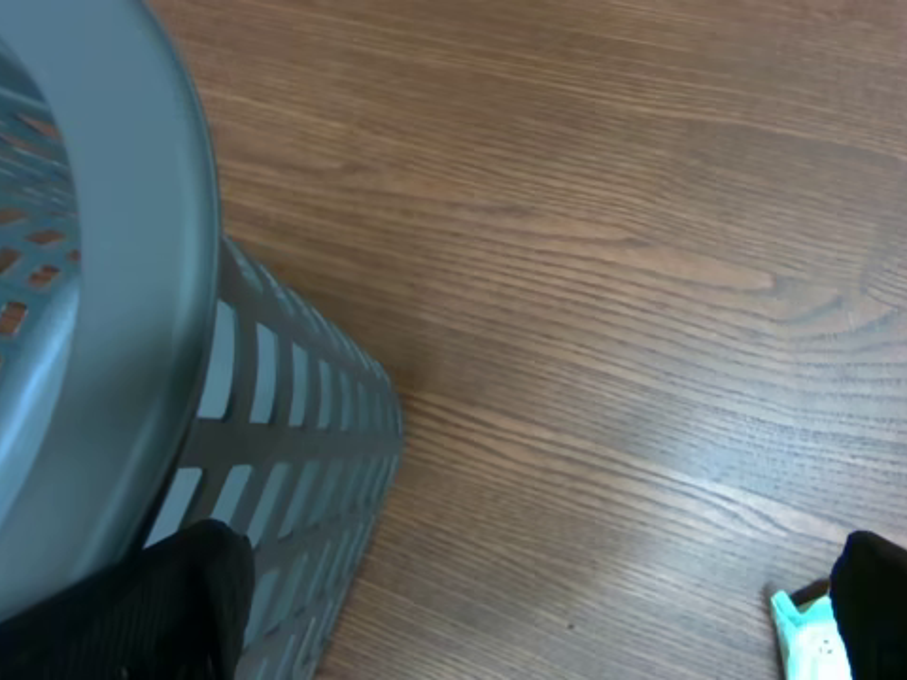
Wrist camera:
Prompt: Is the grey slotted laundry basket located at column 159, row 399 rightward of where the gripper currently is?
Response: no

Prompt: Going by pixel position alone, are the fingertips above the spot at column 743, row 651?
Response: Yes.

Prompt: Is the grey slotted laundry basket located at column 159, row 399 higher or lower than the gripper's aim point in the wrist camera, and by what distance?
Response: The grey slotted laundry basket located at column 159, row 399 is 29 mm up.

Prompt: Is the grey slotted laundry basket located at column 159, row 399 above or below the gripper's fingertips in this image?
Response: The grey slotted laundry basket located at column 159, row 399 appears above the gripper's fingertips in the image.

